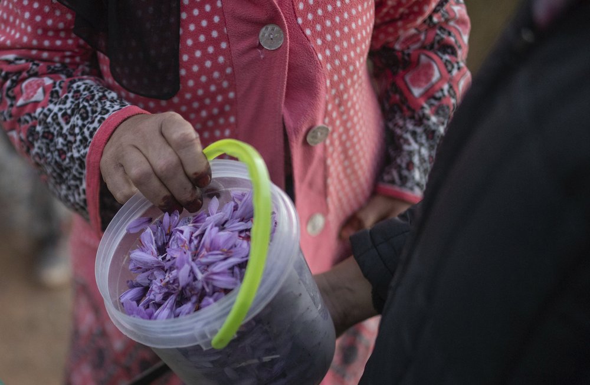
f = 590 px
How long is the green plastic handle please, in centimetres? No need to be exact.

19

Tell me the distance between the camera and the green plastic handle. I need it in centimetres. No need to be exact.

54

